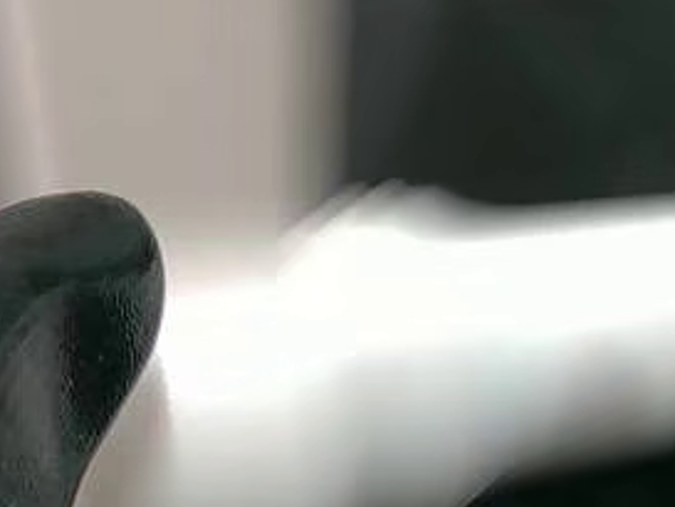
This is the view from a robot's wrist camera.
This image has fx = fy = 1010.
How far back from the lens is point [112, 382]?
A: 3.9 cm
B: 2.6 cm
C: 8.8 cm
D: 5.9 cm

C

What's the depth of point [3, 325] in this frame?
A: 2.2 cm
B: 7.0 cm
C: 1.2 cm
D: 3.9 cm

B

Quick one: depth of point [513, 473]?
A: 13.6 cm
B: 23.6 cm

A

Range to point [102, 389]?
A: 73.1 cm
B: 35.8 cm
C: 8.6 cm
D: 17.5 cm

C

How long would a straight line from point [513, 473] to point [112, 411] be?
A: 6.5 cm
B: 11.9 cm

A

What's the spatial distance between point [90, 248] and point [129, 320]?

0.9 cm

